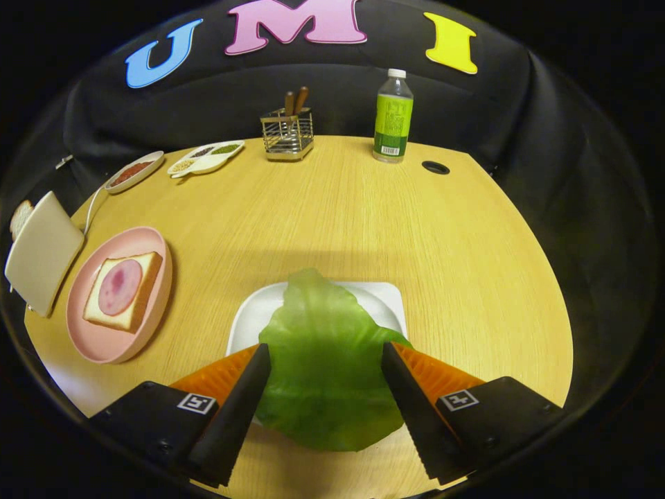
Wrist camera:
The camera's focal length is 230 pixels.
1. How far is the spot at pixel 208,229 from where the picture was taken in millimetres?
272
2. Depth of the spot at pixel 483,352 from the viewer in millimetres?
144
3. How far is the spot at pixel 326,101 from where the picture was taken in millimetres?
479
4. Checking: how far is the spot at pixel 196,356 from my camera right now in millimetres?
149
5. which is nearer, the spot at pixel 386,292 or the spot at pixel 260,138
spot at pixel 386,292
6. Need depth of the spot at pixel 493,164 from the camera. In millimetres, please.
614
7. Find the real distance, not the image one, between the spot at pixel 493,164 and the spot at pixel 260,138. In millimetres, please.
775
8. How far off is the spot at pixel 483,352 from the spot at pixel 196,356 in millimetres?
248
